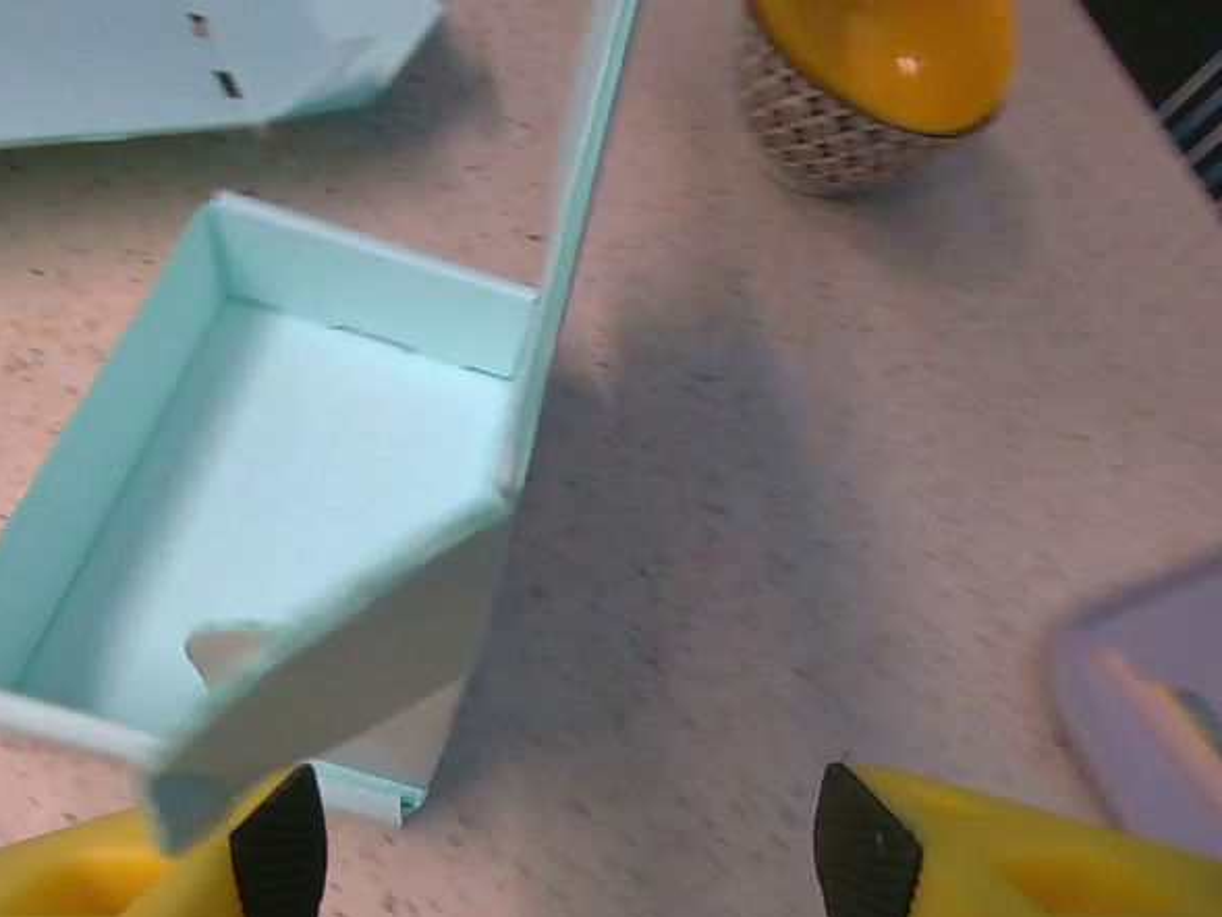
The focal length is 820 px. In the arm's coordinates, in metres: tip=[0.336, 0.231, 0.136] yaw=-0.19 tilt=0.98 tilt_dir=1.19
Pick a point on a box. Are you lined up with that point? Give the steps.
Box: pixel (289, 478)
Where the gripper would land if lowered straight down: (438, 880)
Error right in the picture ≈ -0.052 m
Error up in the picture ≈ 0.109 m
Picture right, in the arm's axes = (cos(yaw), sin(yaw)) = (cos(-0.19), sin(-0.19)) = (0.982, -0.189)
Picture up, in the arm's axes = (-sin(yaw), cos(yaw)) = (0.189, 0.982)
Move = error right × picture right + error up × picture up = -0.052 × (0.982, -0.189) + 0.109 × (0.189, 0.982) = (-0.030, 0.117) m
Goal = tip + move = (0.336, 0.231) + (-0.030, 0.117) = (0.306, 0.348) m
Distance to move = √((-0.030)² + 0.117²) = 0.121 m
Lined up (within 0.02 m)? 0.121 ≥ 0.02, so no
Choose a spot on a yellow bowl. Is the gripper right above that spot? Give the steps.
Yellow bowl: pixel (880, 63)
Where the gripper would land if lowered straight down: (438, 880)
Error right in the picture ≈ 0.164 m
Error up in the picture ≈ 0.318 m
Picture right, in the arm's axes = (cos(yaw), sin(yaw)) = (cos(-0.19), sin(-0.19)) = (0.982, -0.189)
Picture up, in the arm's axes = (-sin(yaw), cos(yaw)) = (0.189, 0.982)
Move = error right × picture right + error up × picture up = 0.164 × (0.982, -0.189) + 0.318 × (0.189, 0.982) = (0.221, 0.281) m
Goal = tip + move = (0.336, 0.231) + (0.221, 0.281) = (0.557, 0.512) m
Distance to move = √(0.221² + 0.281²) = 0.357 m
Lined up (within 0.02 m)? 0.357 ≥ 0.02, so no
